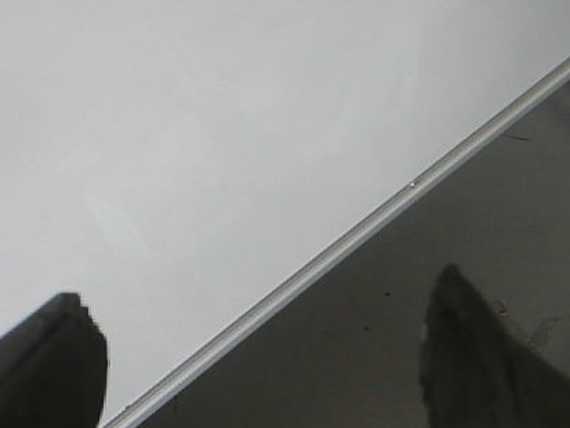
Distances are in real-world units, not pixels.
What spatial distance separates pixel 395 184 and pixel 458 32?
10.8 centimetres

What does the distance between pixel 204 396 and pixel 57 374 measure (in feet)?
3.423

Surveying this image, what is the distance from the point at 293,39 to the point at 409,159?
137mm

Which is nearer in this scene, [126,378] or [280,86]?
[280,86]

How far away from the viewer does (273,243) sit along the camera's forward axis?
1.419 ft

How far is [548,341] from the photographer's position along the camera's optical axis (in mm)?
1107

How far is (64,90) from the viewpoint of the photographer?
0.319 m

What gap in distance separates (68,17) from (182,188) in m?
0.112

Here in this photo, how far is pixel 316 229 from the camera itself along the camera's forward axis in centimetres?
44.8

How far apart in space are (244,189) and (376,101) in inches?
3.99

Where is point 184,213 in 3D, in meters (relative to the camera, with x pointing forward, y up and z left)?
(0.384, 0.000, 0.058)

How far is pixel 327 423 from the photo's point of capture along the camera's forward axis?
3.534 ft

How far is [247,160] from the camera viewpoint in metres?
0.392

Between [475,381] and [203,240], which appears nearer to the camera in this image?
[475,381]

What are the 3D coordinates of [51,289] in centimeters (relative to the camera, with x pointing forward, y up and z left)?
(36.1, -4.0, 12.5)

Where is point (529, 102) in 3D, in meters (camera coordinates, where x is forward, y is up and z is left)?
(0.501, 0.081, -0.178)

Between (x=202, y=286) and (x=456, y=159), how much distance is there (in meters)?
0.204

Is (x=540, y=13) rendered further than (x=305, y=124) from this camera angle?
Yes

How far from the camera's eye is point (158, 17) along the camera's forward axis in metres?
0.327

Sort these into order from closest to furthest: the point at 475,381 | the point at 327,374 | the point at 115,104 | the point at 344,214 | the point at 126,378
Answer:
the point at 475,381, the point at 115,104, the point at 126,378, the point at 344,214, the point at 327,374

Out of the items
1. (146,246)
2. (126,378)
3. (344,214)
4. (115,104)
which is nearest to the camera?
(115,104)

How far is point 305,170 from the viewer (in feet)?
1.373

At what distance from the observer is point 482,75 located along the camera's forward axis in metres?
0.465
